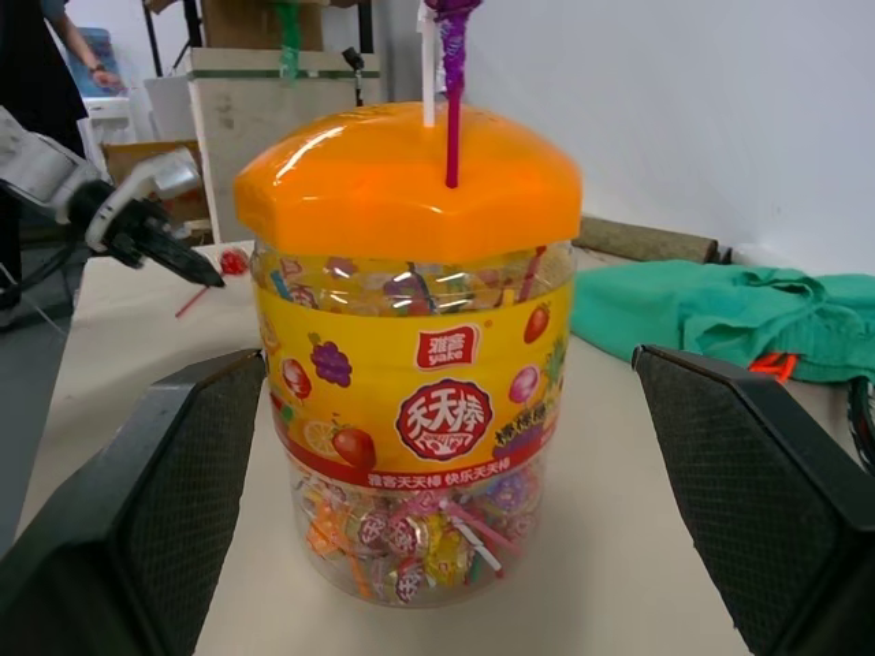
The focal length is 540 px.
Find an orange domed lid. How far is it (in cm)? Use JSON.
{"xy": [350, 187], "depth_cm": 16.6}
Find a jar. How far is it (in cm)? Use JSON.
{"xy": [414, 297], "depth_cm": 17.5}
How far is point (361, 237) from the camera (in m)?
0.168
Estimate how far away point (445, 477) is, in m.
0.206
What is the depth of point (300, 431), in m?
0.214
